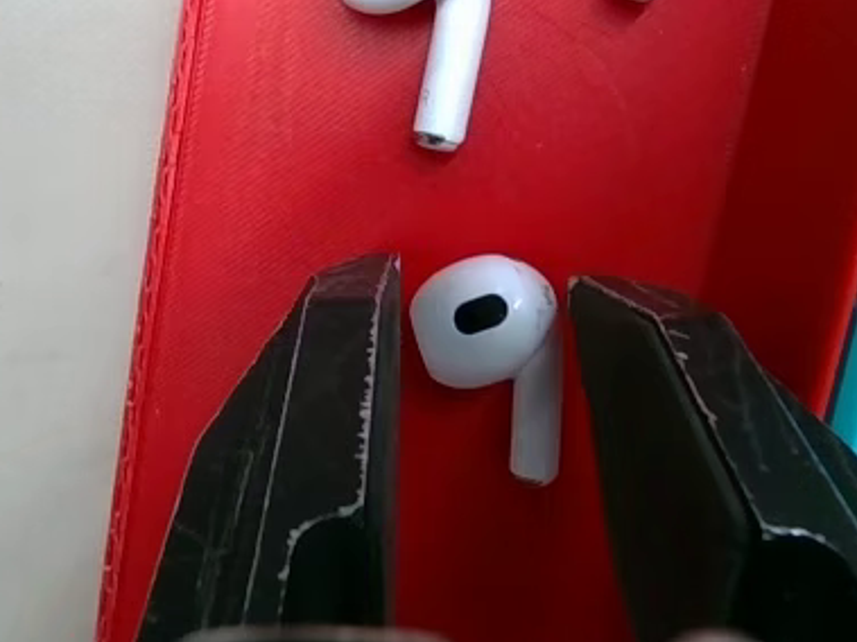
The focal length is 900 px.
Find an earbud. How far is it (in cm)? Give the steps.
Location: (485, 317)
Edge pixels: (431, 373), (560, 367)
Apparent size = √((560 − 431)² + (373 − 367)²) = 129 px
Physical size ≈ 1.7 cm
Distance = focal length × physical size / apparent size = 900 × 1.7 / 129 = 11.9 cm
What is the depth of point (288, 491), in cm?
6.2
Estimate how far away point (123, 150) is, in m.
0.112
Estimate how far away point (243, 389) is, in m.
0.071
